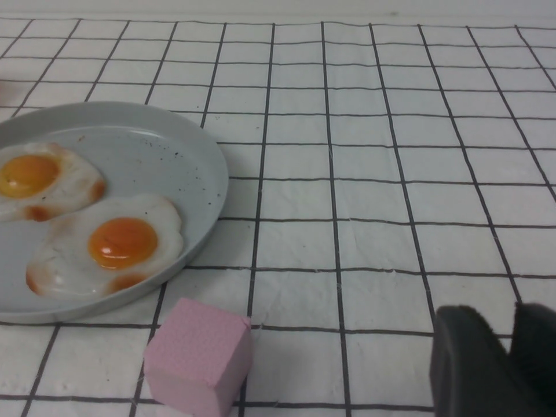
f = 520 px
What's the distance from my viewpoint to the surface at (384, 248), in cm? That's 30.3 cm.
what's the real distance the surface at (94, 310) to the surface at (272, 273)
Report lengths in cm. Roughly 9.4 cm.
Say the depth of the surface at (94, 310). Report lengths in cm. About 26.3 cm.
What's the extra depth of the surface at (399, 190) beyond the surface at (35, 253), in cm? Approximately 4.8 cm.
